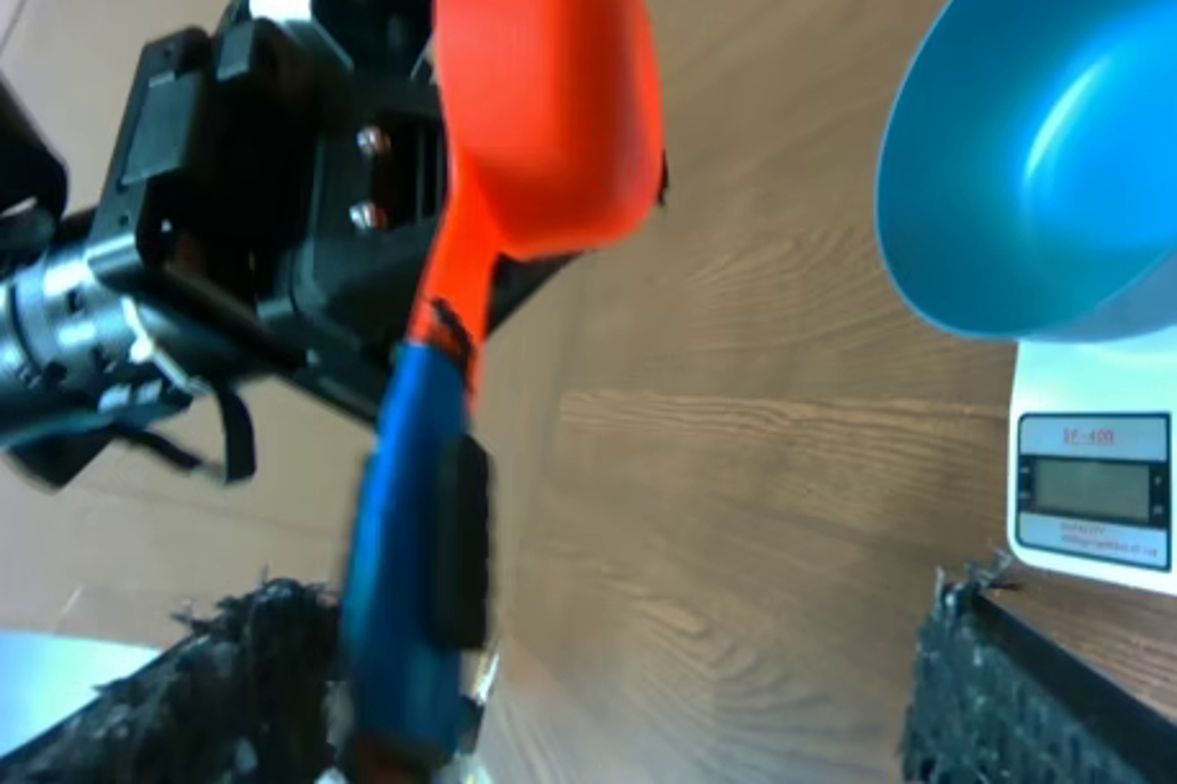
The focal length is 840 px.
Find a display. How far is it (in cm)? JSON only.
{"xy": [1085, 487], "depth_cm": 32.3}
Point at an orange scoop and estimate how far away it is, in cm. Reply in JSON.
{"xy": [548, 73], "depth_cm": 13.0}
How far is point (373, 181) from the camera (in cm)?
17.9
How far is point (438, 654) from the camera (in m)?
0.089
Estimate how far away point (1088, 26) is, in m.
0.332
